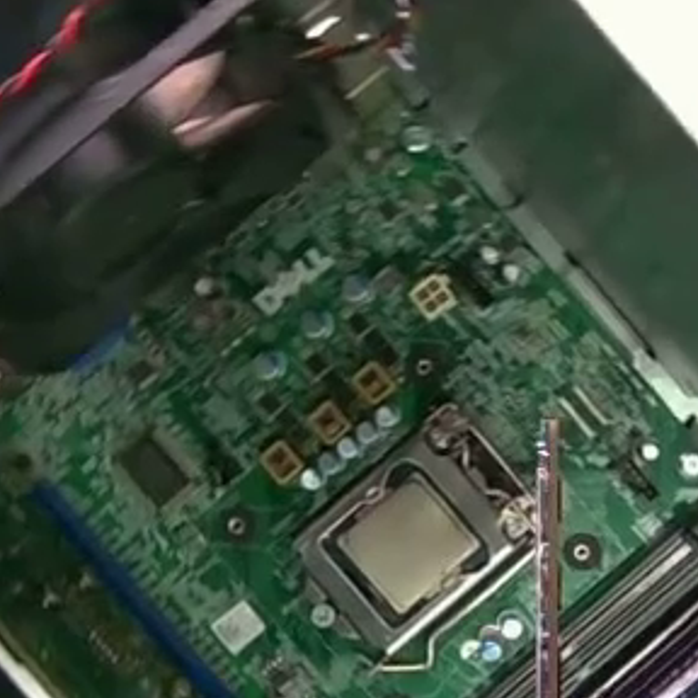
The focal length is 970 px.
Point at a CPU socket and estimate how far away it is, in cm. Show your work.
Location: (430, 534)
Edge pixels: (339, 611), (505, 465)
Apparent span = √((505 - 339)² + (611 - 465)²) = 221 px
True span ≈ 6.7 cm
Depth = focal length × true span / apparent span = 970 × 6.7 / 221 = 29.4 cm
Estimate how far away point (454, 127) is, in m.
0.31
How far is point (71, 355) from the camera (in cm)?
23.8
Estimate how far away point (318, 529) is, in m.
0.29
